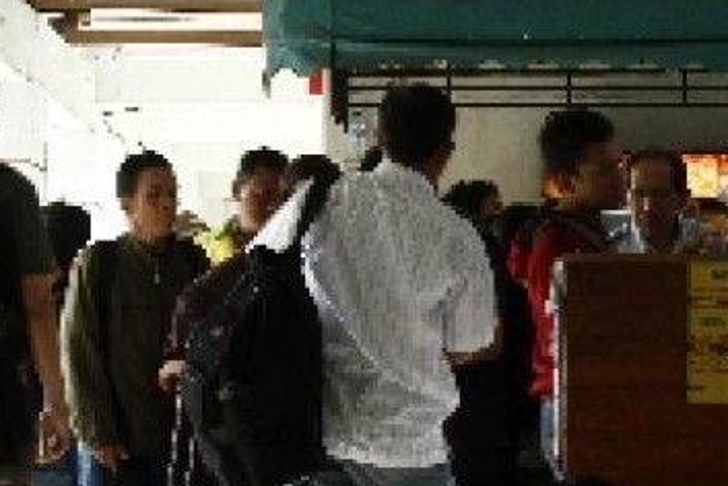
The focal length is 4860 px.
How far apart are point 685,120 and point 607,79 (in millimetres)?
574

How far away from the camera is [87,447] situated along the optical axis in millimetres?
13689

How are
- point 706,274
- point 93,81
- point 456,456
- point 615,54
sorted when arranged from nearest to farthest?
point 706,274 < point 456,456 < point 615,54 < point 93,81

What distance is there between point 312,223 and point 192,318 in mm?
2253

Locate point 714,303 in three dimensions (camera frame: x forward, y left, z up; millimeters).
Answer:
(10213, -738, -128)

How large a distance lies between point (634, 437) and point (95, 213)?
114ft

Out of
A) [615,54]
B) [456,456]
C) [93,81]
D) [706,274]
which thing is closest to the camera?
[706,274]

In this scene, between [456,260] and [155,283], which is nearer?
[456,260]

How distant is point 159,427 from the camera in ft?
45.1

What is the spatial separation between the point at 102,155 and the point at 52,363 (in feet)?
114

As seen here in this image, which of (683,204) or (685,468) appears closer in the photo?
(685,468)

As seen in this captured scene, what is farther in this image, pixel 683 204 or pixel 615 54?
pixel 615 54

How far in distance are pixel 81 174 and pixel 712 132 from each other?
1928 centimetres

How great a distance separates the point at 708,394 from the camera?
10.3 m

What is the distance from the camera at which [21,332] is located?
10.1m

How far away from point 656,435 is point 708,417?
0.38 feet

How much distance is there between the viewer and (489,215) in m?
14.7

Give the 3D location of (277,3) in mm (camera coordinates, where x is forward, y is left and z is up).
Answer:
(22123, 395, 1094)

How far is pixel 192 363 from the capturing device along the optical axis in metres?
10.5

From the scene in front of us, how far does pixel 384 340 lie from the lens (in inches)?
408

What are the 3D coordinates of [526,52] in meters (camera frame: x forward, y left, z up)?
(21.96, -0.74, 0.86)

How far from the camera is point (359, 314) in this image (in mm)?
10406

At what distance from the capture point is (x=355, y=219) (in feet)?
34.4
